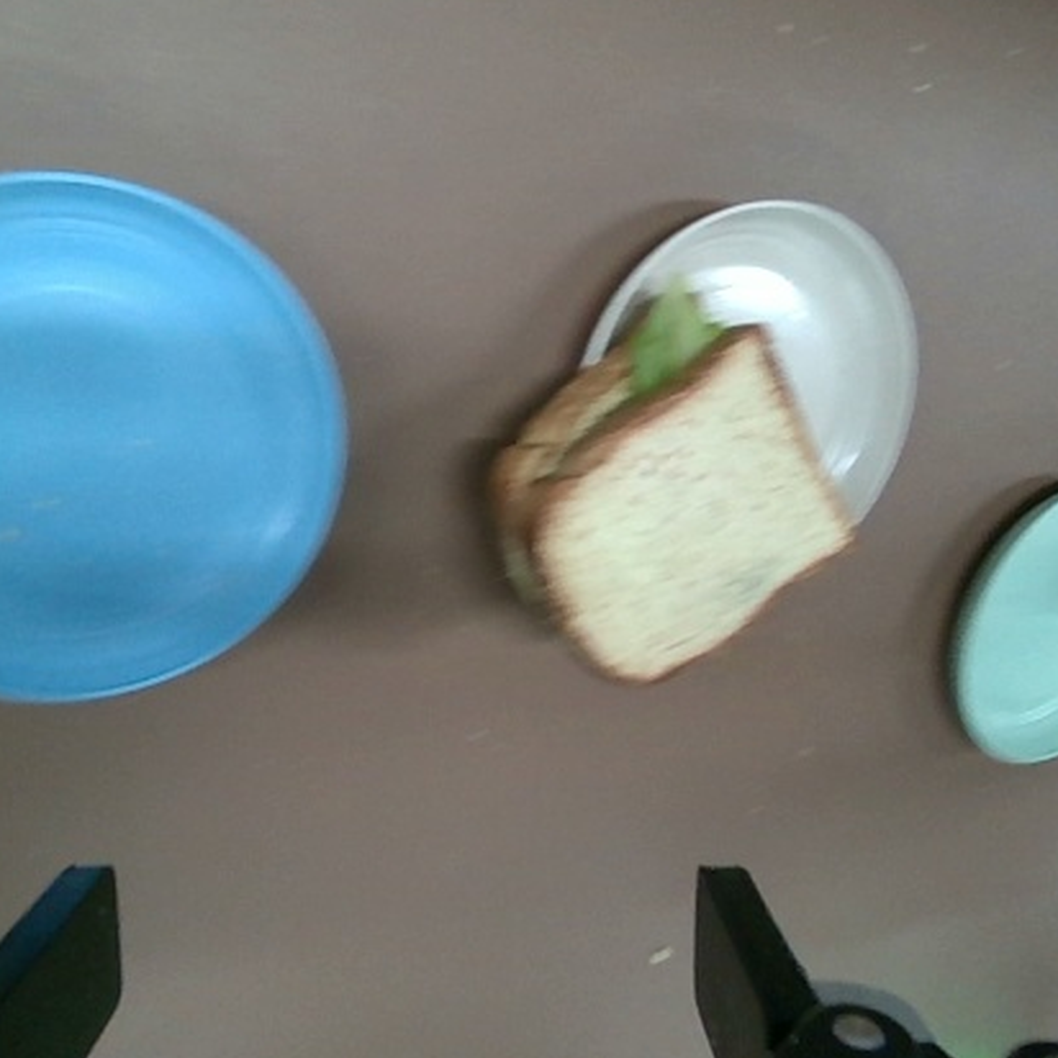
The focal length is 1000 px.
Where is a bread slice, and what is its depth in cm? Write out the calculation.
Pixel: (697, 502)
Edge pixels: (551, 607), (804, 432)
Size in pixels = √((804 - 551)² + (607 - 432)²) = 308 px
Actual size ≈ 13.2 cm
Depth = focal length × actual size / size in pixels = 1000 × 13.2 / 308 = 42.9 cm
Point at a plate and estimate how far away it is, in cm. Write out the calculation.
Pixel: (39, 437)
Edge pixels: (41, 173), (41, 699)
Size in pixels = 699 - 173 = 526 px
Actual size ≈ 19.8 cm
Depth = focal length × actual size / size in pixels = 1000 × 19.8 / 526 = 37.6 cm
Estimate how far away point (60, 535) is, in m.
0.387
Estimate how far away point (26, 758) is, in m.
0.416
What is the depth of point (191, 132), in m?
0.369
